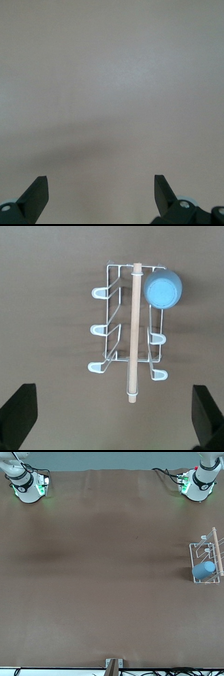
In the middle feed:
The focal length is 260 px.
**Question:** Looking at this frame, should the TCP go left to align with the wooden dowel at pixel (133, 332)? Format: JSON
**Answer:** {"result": false}

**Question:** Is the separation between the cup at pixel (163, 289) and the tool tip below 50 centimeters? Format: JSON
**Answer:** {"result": true}

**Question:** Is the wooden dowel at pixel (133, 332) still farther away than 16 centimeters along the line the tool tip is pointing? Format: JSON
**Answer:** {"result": true}

